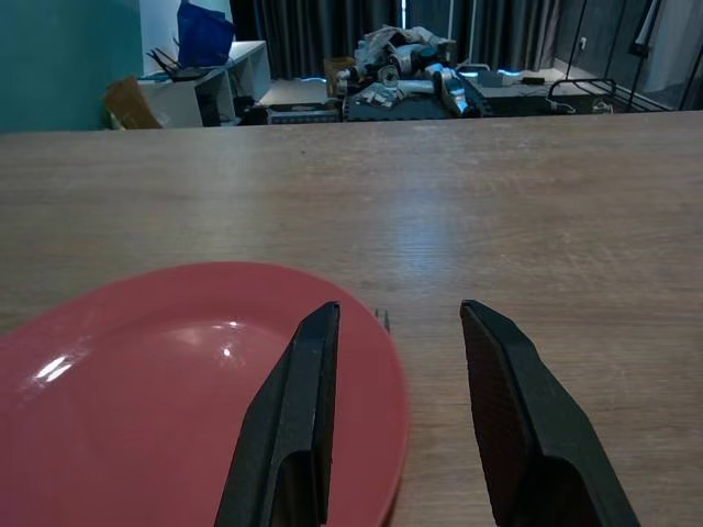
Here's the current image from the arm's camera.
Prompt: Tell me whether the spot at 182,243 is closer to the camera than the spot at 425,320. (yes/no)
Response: no

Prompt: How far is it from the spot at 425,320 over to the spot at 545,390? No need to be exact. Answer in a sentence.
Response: The distance is about 16 centimeters.

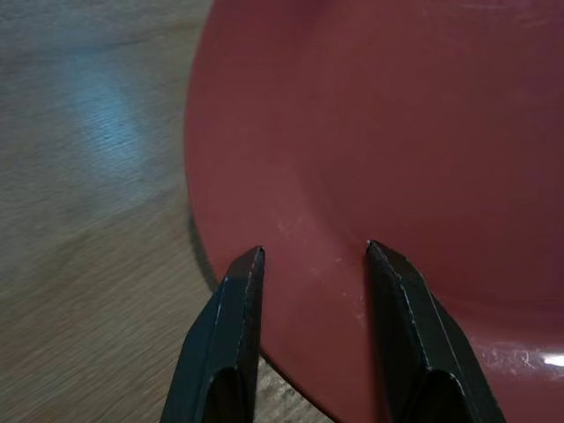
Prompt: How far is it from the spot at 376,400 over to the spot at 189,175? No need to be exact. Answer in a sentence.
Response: The distance is about 9 centimeters.

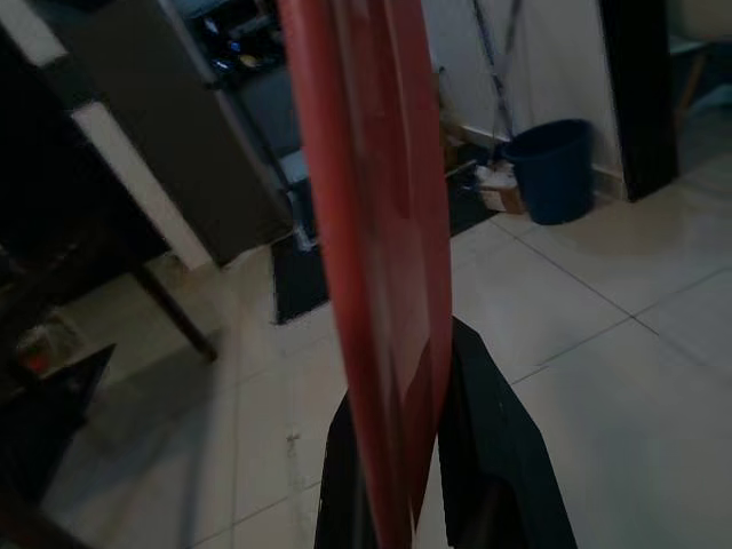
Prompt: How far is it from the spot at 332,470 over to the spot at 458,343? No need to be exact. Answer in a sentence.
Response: The distance is about 3 centimeters.

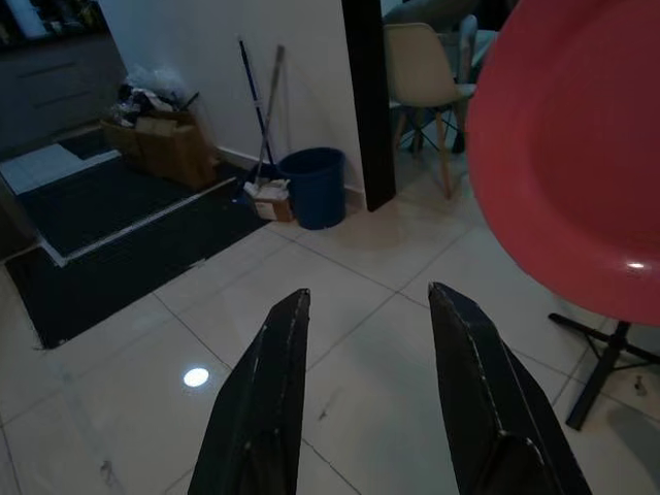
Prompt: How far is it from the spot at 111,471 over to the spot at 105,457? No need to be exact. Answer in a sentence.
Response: The distance is about 5 centimeters.

